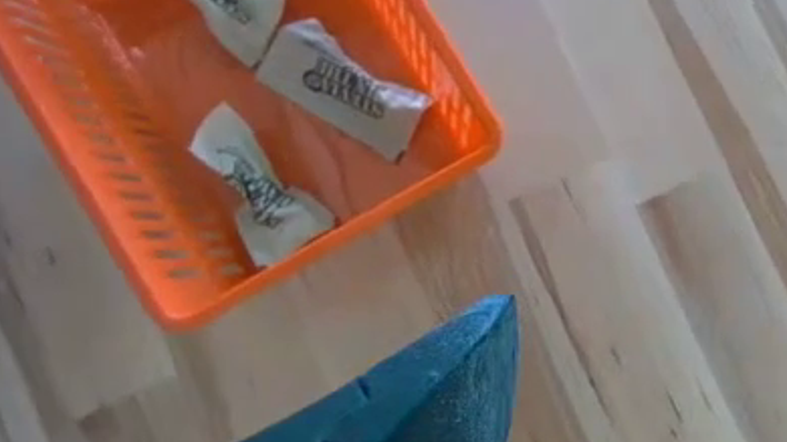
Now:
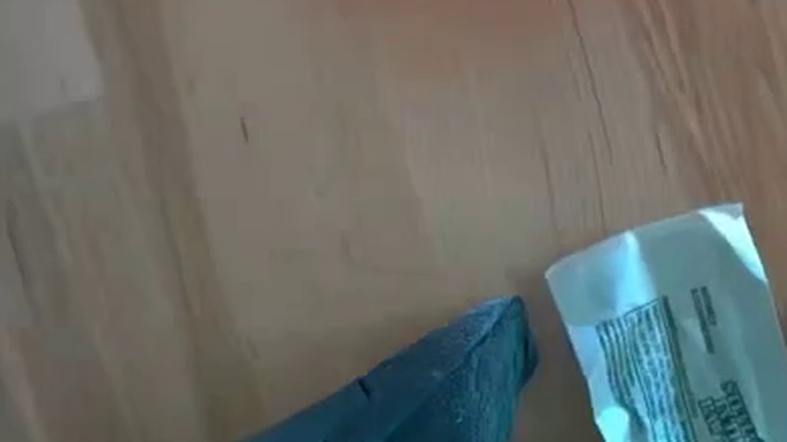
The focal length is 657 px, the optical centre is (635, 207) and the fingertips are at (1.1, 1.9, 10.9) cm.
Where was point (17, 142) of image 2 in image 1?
[136, 404]
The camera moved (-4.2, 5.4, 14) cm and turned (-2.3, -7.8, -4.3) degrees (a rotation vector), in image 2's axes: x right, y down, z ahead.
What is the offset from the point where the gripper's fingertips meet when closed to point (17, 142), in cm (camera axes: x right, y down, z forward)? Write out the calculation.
Same point in image 1: (136, 404)
Lens distortion: small
Corrected for the turn = (136, 404) rotated by (2.3, 7.8, 4.3) degrees = (258, 329)
Shift in x = 258 - 17 = 241 px
Pixels from centre = 258 - 635 = -377 px
Depth = (focal length * move right - pixels from centre * move ahead) / shift = (657 * (-4.2) - (-377) * 14) / 241 = (-2759.4 - (-5278)) / 241 = 2518.6 / 241 = 10.5 cm
Right of the camera = (x - centre x) * depth / focal length = (17 - 635) * 10.5 / 657 = -9.9 cm
Down from the camera = (y - centre y) * depth / focal length = (142 - 207) * 10.5 / 657 = -1.0 cm
From the fingertips = (right, down, depth) - fingertips = (-9.9, -1.0, 10.5) - (1.1, 1.9, 10.9) = (-11.0, -2.9, -0.4) cm
Between the fingers? no
